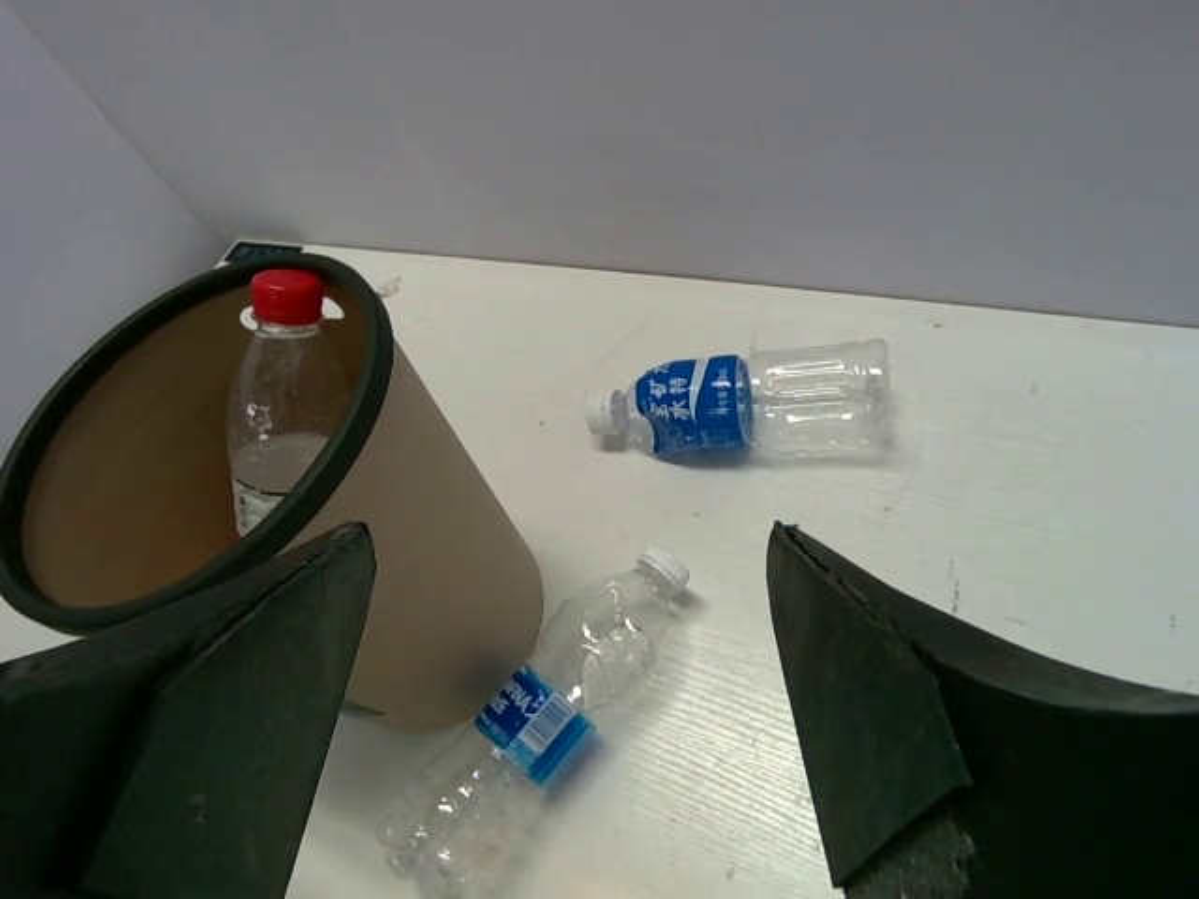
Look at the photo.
- Planning a pinch grasp on the red cap: how wide is it?
- 32 mm
